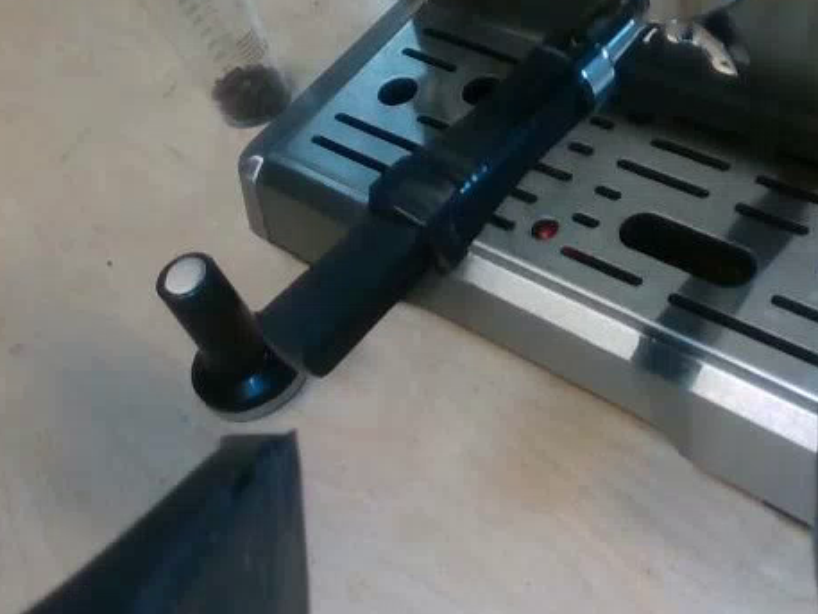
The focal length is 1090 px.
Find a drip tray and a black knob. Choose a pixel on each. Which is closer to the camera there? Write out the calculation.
Drip tray: pixel (664, 335), depth: about 39.0 cm
Black knob: pixel (217, 326), depth: about 44.6 cm
Comparison: 39.0 < 44.6
Closer to the camera: drip tray
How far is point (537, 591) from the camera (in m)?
0.398
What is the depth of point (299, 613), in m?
0.116
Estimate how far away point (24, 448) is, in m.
0.488
